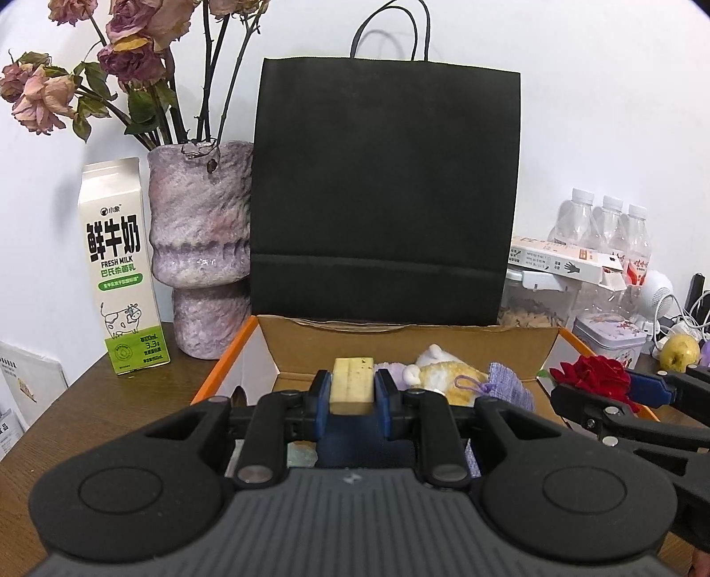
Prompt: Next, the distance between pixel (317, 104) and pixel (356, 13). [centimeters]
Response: 19.5 centimetres.

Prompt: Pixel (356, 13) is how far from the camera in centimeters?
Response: 31.0 centimetres.

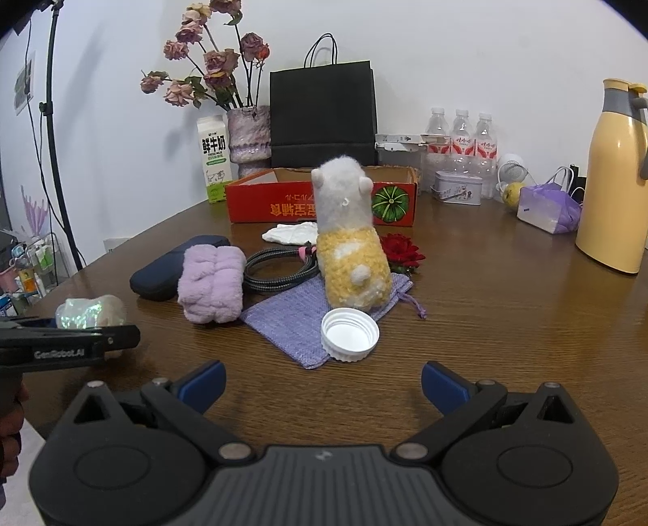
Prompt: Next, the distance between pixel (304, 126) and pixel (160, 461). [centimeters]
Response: 72.1 centimetres.

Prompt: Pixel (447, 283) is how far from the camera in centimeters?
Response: 29.6 centimetres.

